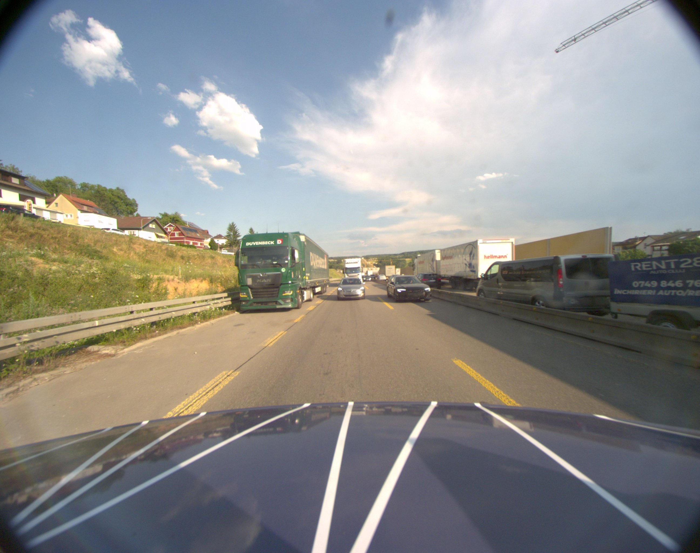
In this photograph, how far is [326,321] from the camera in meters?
9.04

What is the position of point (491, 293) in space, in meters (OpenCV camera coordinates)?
(5.80, 0.58, 10.16)

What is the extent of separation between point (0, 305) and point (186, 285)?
1076cm

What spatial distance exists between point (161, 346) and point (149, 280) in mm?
7234

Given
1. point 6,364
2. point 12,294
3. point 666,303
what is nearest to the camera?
point 6,364

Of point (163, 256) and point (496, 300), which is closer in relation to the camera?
point (496, 300)

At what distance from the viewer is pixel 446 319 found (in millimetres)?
8723

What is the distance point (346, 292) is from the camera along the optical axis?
14.9 metres

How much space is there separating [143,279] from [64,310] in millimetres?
3714

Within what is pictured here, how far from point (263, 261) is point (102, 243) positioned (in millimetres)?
30004

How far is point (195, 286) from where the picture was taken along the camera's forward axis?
18028 millimetres

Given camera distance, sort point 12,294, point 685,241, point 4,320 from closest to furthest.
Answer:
point 4,320 → point 12,294 → point 685,241

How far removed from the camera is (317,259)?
18.0 m

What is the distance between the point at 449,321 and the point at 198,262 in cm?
5232

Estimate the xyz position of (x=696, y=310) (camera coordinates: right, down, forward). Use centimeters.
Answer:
(616, 56, 439)

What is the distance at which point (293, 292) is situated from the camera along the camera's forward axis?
35.7 ft

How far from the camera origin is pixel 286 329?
314 inches

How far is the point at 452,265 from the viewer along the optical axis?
70.9ft

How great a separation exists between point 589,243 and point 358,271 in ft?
78.2

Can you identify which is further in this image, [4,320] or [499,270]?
[499,270]

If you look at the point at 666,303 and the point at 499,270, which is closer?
the point at 666,303

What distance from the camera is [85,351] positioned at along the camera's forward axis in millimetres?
5863

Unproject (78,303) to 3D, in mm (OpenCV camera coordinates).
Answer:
(-9151, 826, 8258)
